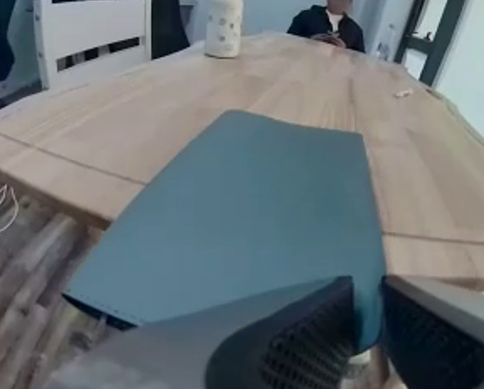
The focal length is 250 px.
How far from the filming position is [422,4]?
4.487 ft

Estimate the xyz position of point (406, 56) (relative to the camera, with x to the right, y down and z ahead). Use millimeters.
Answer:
(1354, -1225, 1676)

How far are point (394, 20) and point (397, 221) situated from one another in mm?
2422

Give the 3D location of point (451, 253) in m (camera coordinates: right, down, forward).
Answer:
(0.149, 0.053, 0.146)

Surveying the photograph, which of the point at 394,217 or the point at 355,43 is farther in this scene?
the point at 355,43

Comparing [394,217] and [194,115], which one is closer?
[394,217]

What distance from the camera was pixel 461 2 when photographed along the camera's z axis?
0.780 metres

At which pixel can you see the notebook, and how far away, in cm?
[244,208], 16.6 cm

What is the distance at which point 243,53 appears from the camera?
624 millimetres

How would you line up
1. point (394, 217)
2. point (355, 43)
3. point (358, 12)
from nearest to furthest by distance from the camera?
point (394, 217)
point (355, 43)
point (358, 12)

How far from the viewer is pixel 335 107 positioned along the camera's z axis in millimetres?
370

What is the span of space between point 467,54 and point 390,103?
1.061 m

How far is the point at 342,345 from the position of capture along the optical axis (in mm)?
93

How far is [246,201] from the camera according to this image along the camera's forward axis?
0.170 meters

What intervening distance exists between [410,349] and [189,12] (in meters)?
3.992

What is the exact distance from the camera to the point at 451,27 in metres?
0.897

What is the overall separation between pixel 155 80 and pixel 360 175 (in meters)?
0.349

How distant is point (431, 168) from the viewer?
0.238 meters
